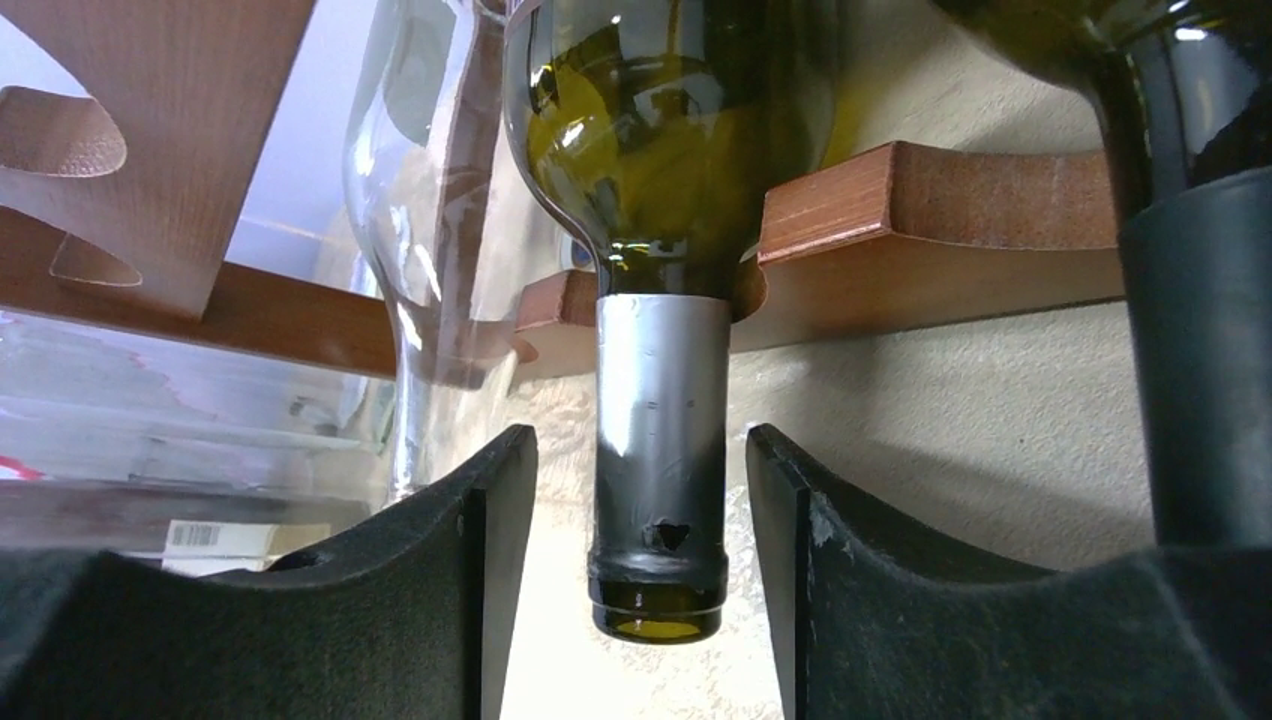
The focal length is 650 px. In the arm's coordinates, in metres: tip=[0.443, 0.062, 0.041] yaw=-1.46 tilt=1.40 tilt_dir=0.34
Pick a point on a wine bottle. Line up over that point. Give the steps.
Wine bottle: at (669, 93)
Where the gripper would land: (736, 457)
Error right in the picture: about 0.049 m, ignoring height (the point only appears left of the landing spot because of the viewpoint)
Error up in the picture: about 0.047 m
Picture right, in the arm's axes = (cos(yaw), sin(yaw)) = (cos(-1.46), sin(-1.46)) = (0.111, -0.994)
Picture up, in the arm's axes = (-sin(yaw), cos(yaw)) = (0.994, 0.111)
Move = error right * picture right + error up * picture up = 0.049 * (0.111, -0.994) + 0.047 * (0.994, 0.111) = (0.052, -0.043) m
Target = tip + move = (0.443, 0.062) + (0.052, -0.043) = (0.495, 0.019) m
Distance to move = sqrt(0.052^2 + (-0.043)^2) = 0.067 m
Lined up already (within 0.02 m)? 0.067 >= 0.02, so no
